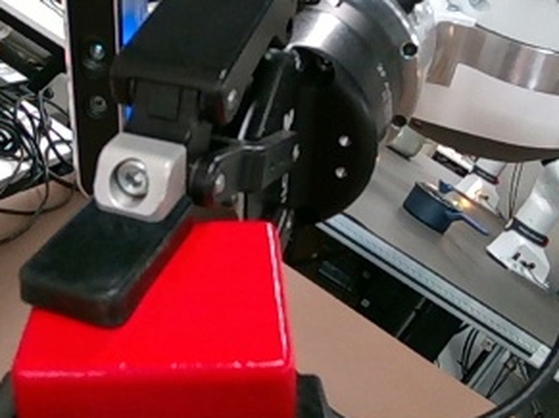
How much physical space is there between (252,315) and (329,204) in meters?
0.157

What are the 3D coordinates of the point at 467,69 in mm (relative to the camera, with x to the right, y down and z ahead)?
(79, -59, 317)

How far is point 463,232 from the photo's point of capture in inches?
105.01

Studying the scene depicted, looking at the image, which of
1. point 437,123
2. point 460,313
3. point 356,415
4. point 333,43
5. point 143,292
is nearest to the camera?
point 143,292

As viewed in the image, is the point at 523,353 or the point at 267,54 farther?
the point at 523,353

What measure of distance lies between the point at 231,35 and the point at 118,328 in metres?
0.077

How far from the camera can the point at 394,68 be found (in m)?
0.294

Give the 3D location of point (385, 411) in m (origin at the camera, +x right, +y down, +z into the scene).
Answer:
(0.137, 0.265, 1.035)

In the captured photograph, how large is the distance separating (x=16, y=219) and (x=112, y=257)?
2.642 feet

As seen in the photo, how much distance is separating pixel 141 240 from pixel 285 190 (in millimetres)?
124

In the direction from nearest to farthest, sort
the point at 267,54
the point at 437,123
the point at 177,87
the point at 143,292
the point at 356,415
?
the point at 143,292 → the point at 177,87 → the point at 267,54 → the point at 437,123 → the point at 356,415

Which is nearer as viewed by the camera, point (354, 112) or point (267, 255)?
point (267, 255)

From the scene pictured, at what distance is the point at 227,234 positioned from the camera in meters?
0.163

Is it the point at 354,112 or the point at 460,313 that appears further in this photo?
the point at 460,313

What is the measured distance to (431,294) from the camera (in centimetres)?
193.0

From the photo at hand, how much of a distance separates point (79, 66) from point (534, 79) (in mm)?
185

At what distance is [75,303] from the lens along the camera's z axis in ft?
0.456

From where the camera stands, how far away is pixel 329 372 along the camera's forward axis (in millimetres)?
1042

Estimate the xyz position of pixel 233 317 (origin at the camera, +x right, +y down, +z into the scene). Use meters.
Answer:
(-0.009, 0.020, 0.141)

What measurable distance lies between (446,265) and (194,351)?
2.017 m

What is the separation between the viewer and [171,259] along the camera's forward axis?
15.6 cm

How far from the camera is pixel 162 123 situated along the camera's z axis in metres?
0.168

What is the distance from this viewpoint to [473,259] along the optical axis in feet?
7.694
